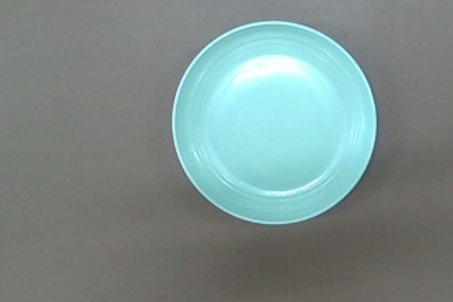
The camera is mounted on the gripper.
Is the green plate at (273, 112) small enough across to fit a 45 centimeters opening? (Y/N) Y
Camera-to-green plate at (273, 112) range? 52.8 centimeters.
